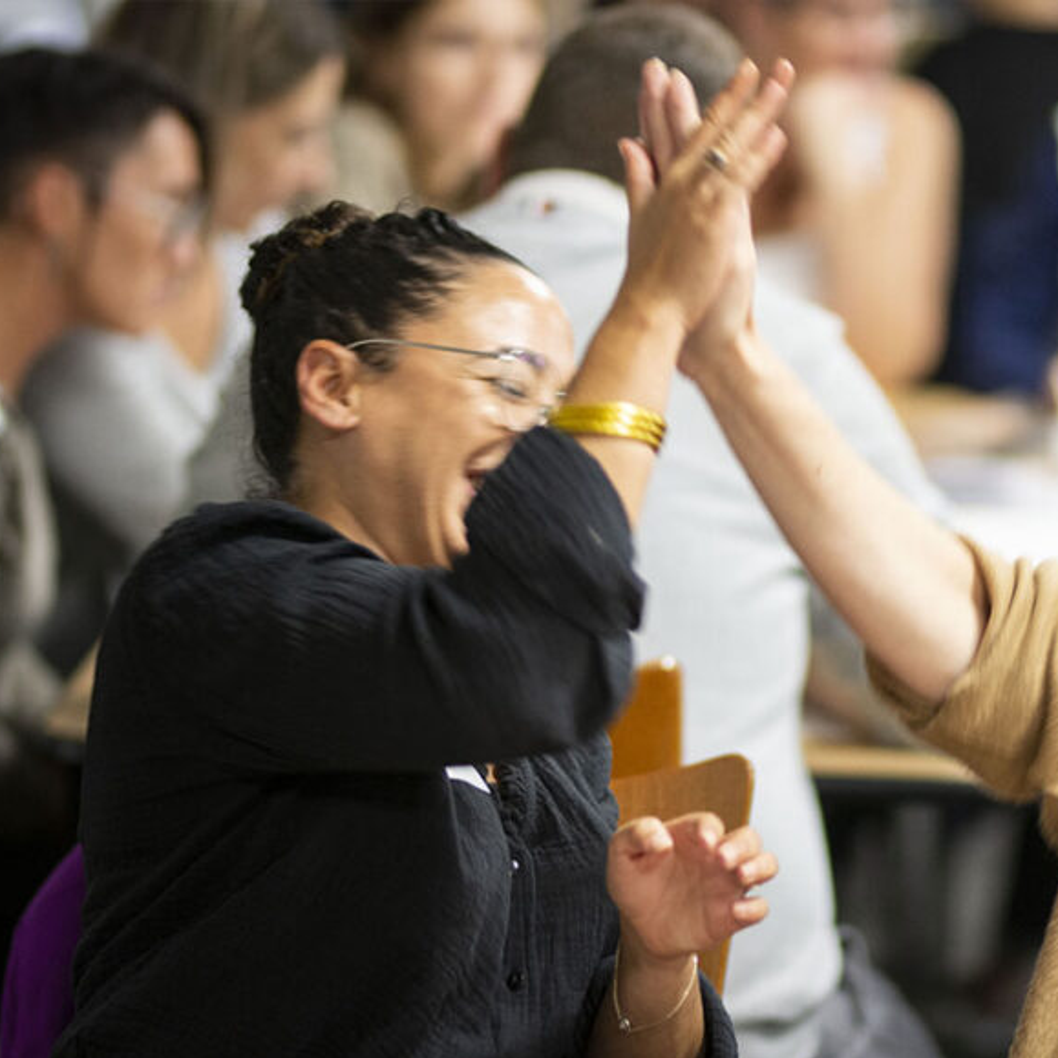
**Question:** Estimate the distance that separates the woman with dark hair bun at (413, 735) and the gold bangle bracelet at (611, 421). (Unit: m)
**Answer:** 0.23 metres.

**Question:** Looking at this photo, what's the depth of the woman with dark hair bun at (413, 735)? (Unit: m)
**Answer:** 1.93 metres.

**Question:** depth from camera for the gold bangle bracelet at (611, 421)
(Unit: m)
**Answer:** 1.99 metres.

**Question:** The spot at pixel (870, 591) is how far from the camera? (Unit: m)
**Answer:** 2.25 metres.

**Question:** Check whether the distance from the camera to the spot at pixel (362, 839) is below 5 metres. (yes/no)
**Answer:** Yes.

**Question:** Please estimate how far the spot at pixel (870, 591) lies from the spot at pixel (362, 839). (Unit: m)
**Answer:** 0.42 metres.

